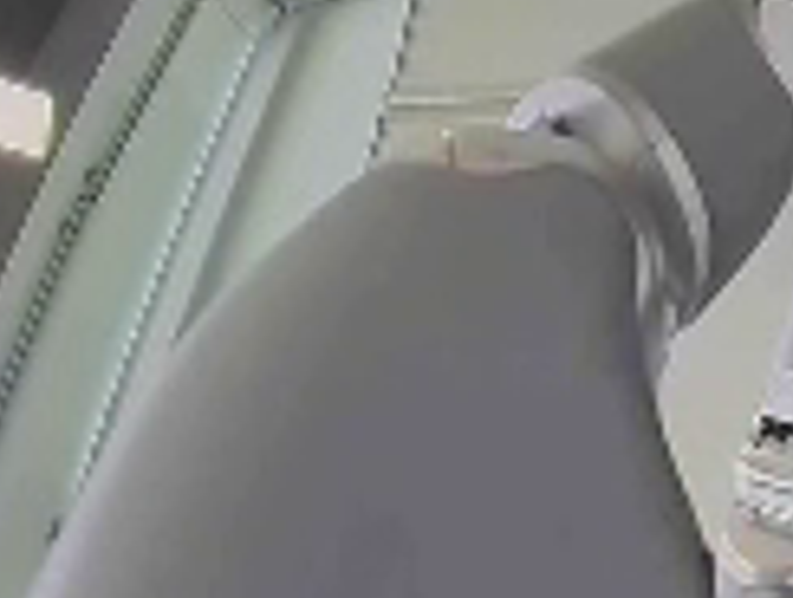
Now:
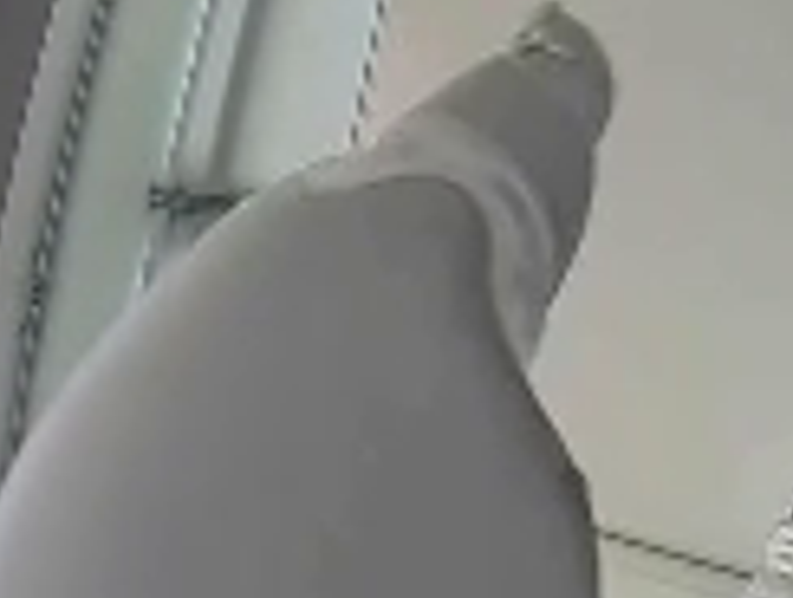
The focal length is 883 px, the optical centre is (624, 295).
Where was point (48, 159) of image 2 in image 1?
out of view
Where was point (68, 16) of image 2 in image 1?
out of view
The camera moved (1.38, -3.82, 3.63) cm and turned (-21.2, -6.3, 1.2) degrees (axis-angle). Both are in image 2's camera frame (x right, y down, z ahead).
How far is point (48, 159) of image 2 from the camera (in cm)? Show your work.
Same point in image 1: out of view, so can't triangulate
Depth ~ 124.4 cm
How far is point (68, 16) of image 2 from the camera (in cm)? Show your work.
Same point in image 1: out of view, so can't triangulate
Depth ~ 125.6 cm
